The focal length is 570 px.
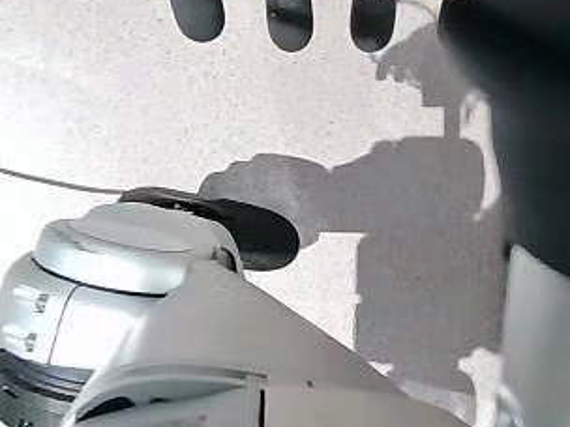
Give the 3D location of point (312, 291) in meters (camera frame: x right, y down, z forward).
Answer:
(0.032, 0.091, 0.677)

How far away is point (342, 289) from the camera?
26.83 inches

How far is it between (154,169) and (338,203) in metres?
0.211

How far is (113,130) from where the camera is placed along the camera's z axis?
60.8 cm

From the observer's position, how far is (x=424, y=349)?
2.309 ft

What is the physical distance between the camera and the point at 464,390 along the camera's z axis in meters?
0.717

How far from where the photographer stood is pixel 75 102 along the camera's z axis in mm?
599

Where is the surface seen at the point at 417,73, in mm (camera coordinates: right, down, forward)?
(162, -172, 693)

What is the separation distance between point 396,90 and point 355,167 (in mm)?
108

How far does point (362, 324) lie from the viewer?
0.689 m

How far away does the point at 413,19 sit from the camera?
690mm

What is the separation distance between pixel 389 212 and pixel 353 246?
0.061 metres

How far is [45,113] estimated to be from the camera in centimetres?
59.4

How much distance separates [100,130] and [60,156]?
0.151ft

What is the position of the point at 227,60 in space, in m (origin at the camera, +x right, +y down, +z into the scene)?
(-0.063, -0.170, 0.639)

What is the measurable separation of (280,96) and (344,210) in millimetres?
152

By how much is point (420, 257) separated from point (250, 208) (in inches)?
8.79

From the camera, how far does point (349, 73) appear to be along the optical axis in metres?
0.674
